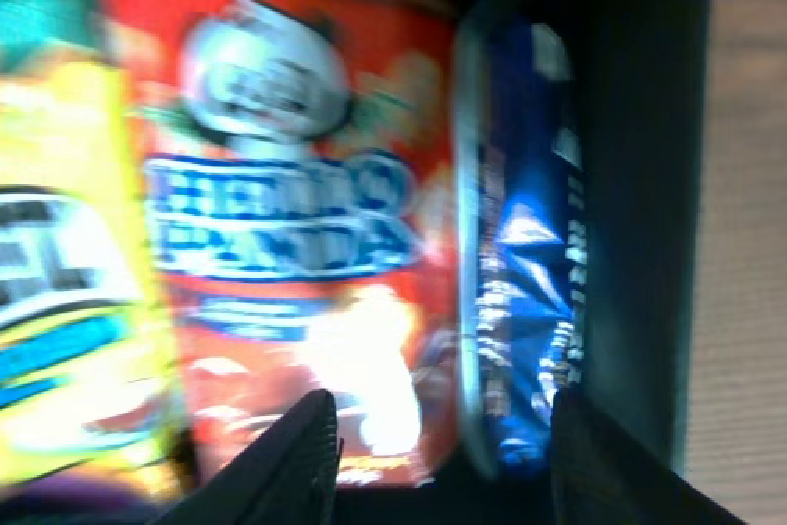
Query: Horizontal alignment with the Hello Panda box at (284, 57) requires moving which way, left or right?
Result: left
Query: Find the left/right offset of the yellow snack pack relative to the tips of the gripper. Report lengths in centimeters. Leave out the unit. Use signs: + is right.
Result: -9.4
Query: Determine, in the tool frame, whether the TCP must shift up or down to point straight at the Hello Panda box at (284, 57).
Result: up
